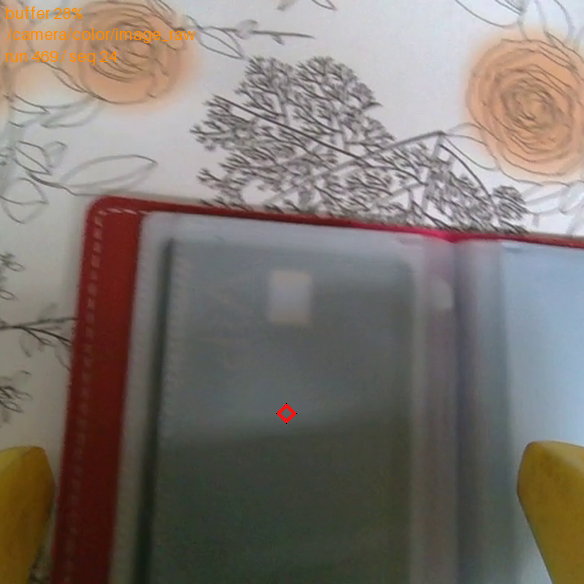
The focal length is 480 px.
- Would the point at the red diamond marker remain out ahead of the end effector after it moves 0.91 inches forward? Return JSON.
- {"result": false}
